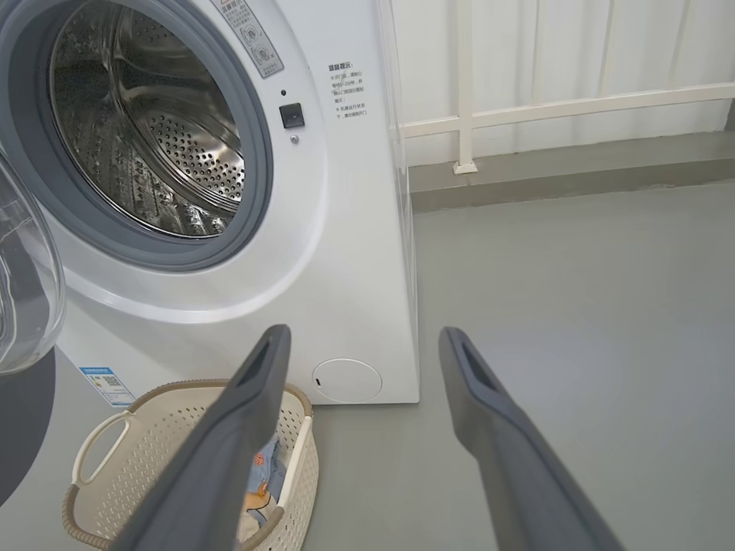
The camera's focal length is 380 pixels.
1. the depth at the blue sticker seen at (106, 384)?
0.632 m
2. how far away is point (613, 60) from the camera in this shot
0.972 m
3. State how much farther from the camera point (552, 228) is than point (24, 492).
0.407 m
4. How far off is the low grey kerb seen at (629, 164) from whoever took this picture?
1.031 m
5. Depth of point (328, 342) from the viewer?
0.512 m
